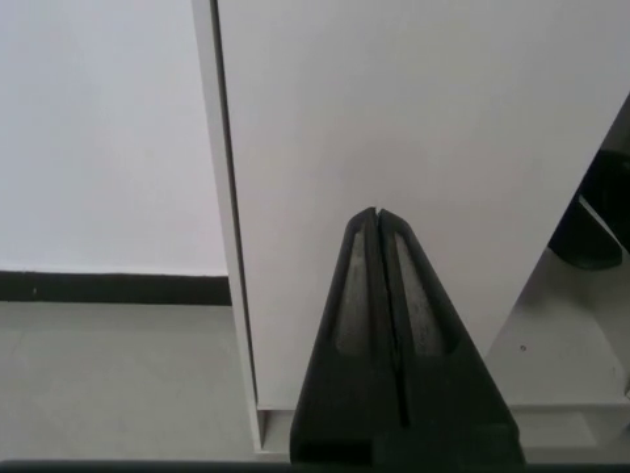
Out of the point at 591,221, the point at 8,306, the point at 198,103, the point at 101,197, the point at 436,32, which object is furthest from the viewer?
the point at 8,306

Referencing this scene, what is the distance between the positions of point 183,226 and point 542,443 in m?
0.704

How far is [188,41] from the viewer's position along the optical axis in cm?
54.5

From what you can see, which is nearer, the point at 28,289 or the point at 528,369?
the point at 528,369

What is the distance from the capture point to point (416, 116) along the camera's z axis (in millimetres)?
284

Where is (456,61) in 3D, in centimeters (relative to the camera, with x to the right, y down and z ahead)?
(8.7, -10.8, 26.1)

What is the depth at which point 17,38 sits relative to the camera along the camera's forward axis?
552mm

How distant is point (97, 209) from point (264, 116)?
54.2 centimetres

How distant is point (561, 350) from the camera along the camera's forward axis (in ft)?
2.106

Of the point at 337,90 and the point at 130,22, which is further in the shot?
the point at 130,22

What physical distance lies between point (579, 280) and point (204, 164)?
0.670 meters

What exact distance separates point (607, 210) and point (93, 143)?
70.5 centimetres

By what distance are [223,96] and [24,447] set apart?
0.683m

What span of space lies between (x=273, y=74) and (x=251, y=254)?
0.152 metres

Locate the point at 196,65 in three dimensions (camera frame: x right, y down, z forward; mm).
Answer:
(-153, -221, 564)

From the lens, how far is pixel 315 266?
1.223ft

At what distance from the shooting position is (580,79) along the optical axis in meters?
0.269

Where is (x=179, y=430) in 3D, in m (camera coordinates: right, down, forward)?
(-0.215, 0.307, 0.686)

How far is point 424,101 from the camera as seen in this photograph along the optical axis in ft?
0.910

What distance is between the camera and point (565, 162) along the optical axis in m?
0.311

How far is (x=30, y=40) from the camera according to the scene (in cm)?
55.2

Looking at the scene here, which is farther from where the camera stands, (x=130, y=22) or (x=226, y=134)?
(x=130, y=22)

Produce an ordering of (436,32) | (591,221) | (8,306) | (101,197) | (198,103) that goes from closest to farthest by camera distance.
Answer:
(436,32) → (591,221) → (198,103) → (101,197) → (8,306)
